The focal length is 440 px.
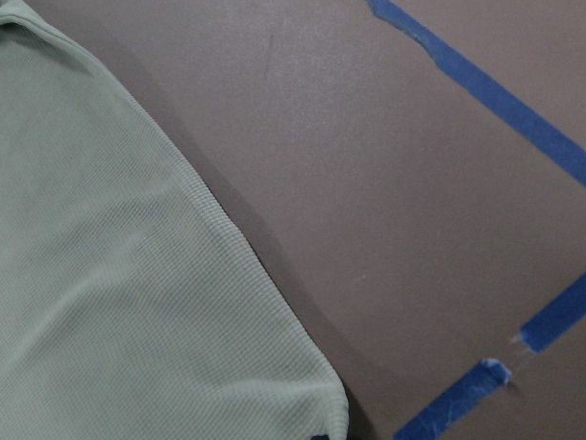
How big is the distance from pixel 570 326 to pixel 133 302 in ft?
0.60

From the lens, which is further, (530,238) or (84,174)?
(84,174)

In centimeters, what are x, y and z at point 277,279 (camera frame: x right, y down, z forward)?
(-0.7, 2.6, 19.4)

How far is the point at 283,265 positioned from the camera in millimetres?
194

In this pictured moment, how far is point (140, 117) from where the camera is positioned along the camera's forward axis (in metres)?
0.24

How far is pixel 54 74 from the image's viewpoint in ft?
0.89

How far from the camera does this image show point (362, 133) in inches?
7.68

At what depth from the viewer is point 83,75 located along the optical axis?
0.26 meters

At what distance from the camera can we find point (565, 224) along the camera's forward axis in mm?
160

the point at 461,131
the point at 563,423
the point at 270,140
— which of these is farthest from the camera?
the point at 270,140

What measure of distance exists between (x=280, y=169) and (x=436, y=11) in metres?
0.10

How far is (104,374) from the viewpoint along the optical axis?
210 mm

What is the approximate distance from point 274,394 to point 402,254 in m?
0.08

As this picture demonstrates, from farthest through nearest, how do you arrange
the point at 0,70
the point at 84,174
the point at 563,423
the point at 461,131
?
the point at 0,70 → the point at 84,174 → the point at 461,131 → the point at 563,423

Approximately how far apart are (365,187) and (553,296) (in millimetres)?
81

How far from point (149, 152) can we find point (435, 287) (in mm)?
156

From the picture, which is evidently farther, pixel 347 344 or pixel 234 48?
pixel 234 48

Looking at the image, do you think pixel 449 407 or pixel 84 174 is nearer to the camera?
pixel 449 407

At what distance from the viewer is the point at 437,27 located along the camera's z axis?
0.19 meters

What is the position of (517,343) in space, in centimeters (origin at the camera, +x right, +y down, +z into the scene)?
(8.0, 4.4, 15.7)

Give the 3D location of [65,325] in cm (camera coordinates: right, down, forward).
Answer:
(-11.4, 5.3, 22.4)

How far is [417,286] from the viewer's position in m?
0.17

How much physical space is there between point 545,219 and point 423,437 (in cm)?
9.2
